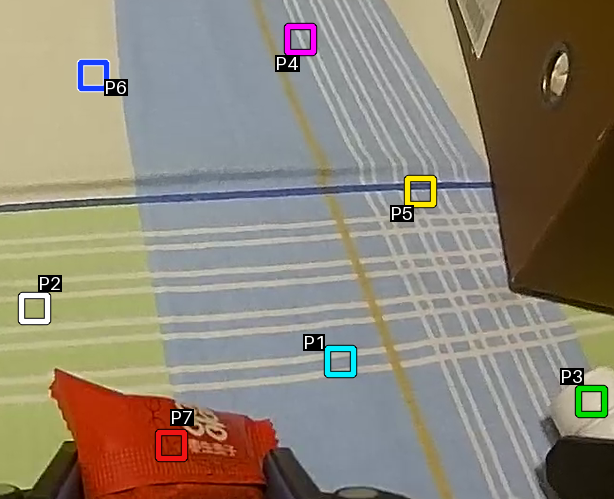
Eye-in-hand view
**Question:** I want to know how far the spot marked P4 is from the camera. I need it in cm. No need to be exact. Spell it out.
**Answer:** thirty-three centimetres

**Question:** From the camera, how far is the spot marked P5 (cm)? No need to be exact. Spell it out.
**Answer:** twenty-seven centimetres

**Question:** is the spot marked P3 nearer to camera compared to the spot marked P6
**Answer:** yes

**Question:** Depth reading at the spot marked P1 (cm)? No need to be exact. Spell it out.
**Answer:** twenty-one centimetres

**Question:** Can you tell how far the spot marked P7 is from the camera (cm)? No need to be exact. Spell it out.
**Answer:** fourteen centimetres

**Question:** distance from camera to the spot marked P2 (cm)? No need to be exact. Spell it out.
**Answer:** twenty centimetres

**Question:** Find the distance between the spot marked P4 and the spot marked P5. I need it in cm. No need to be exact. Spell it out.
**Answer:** ten centimetres

